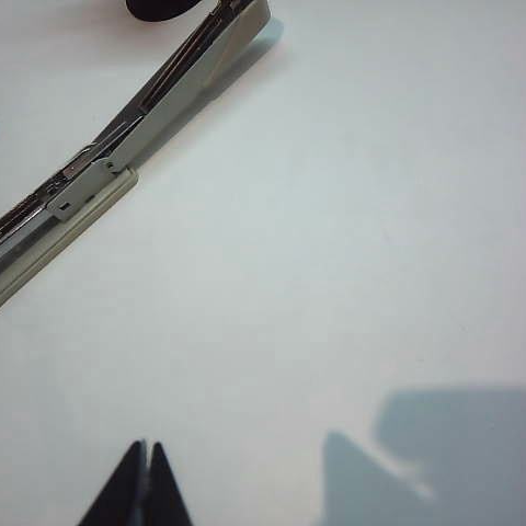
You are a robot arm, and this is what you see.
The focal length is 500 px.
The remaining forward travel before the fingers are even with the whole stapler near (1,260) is 231 mm.
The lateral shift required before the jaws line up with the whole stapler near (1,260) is 129 mm left.
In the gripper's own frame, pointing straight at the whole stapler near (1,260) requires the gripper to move down.
